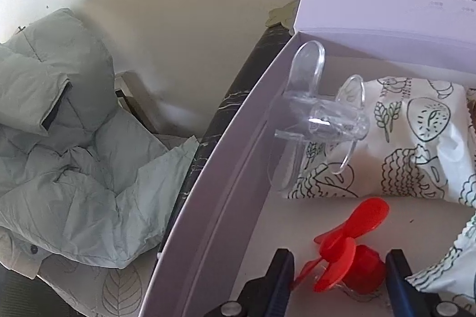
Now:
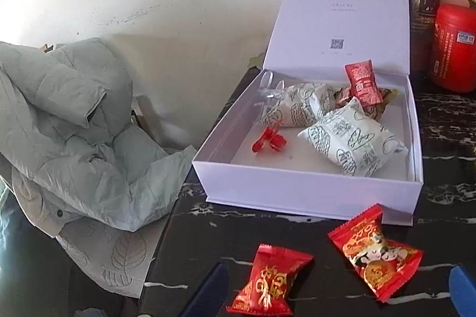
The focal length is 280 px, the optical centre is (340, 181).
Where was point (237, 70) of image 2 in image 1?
[251, 29]
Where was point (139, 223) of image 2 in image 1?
[127, 258]
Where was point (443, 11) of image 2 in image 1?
out of view
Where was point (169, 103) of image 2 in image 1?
[163, 77]
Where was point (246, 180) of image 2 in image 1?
out of view
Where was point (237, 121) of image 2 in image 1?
[229, 202]
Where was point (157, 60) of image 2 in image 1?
[139, 24]
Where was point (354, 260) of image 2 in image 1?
out of view
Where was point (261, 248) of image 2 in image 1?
out of view
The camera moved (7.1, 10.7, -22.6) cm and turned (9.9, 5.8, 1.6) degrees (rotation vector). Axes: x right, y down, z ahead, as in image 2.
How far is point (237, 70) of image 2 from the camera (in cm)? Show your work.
Same point in image 1: (251, 29)
Lens distortion: too large to triangulate
Estimated depth ≈ 66.9 cm
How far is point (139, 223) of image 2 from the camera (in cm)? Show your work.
Same point in image 1: (127, 258)
Lens distortion: too large to triangulate
Estimated depth ≈ 53.7 cm
